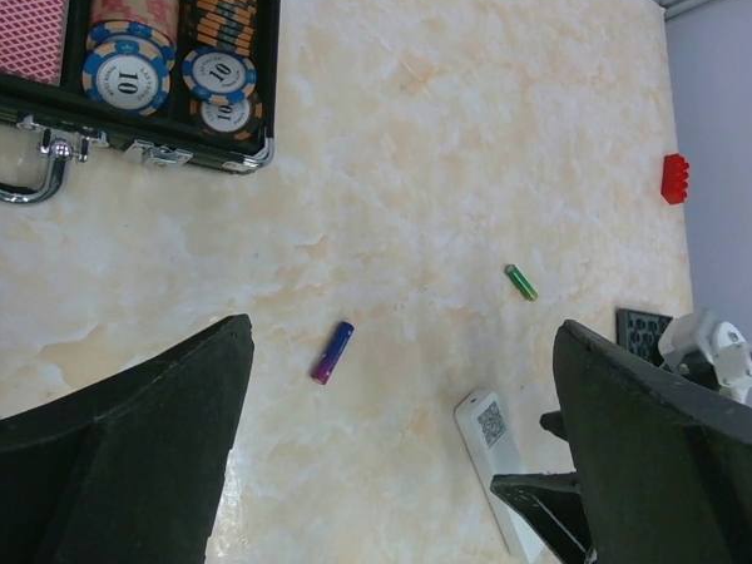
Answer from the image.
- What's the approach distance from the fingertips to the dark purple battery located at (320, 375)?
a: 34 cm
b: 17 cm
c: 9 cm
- c
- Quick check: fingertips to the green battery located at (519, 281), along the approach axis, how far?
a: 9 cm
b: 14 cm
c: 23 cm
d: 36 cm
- c
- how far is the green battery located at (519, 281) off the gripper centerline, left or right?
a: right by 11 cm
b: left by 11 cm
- a
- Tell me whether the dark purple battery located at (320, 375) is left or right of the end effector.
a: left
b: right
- a
